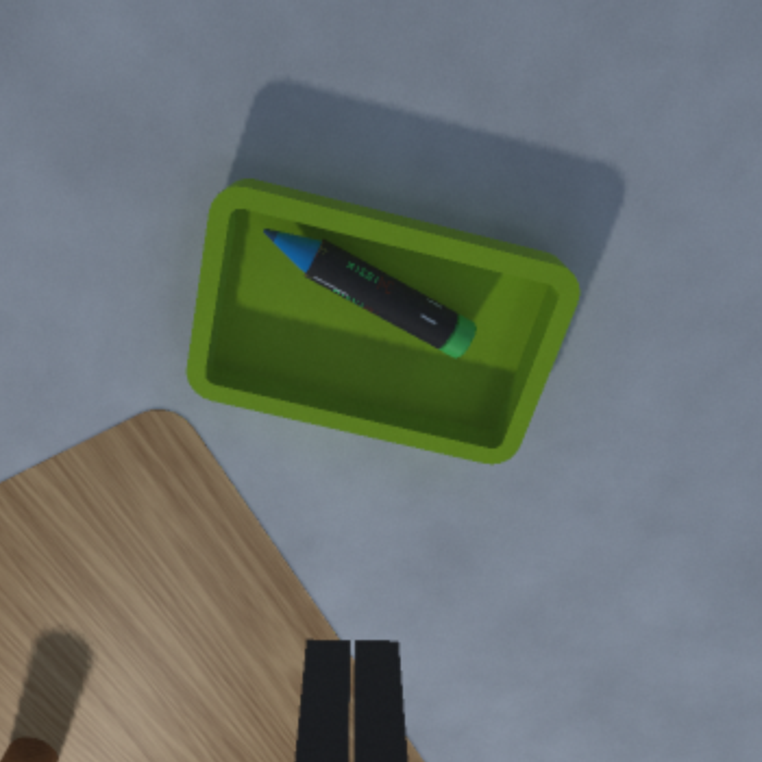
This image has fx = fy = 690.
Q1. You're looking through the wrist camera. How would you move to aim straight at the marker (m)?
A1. right: 0.008 m, up: 0.030 m

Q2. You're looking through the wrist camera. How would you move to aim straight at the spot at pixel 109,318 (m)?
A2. left: 0.101 m, up: 0.013 m

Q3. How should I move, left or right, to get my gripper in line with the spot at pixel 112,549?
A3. left

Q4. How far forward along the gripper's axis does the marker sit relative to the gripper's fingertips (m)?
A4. 0.160 m

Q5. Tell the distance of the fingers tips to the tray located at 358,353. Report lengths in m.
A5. 0.177 m

